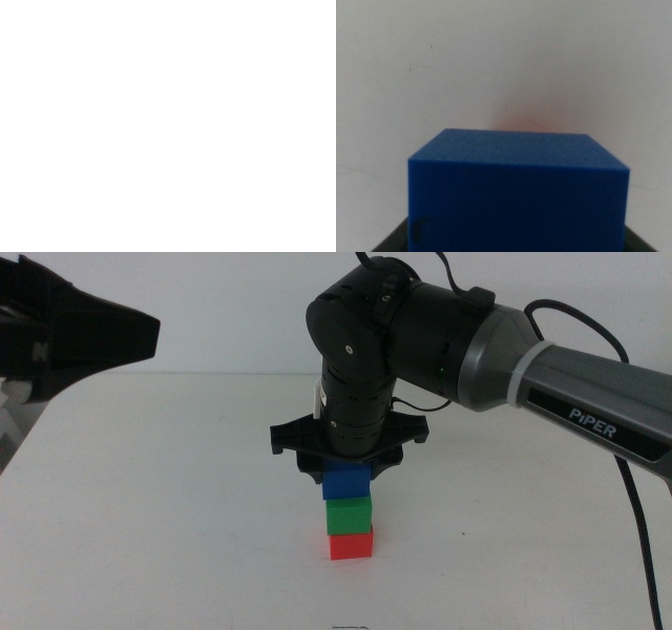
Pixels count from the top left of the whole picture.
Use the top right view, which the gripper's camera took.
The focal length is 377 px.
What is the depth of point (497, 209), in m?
0.096
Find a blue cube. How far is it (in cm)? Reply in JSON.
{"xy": [515, 211], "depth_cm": 9.6}
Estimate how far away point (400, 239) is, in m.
0.099
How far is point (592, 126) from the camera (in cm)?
22.8
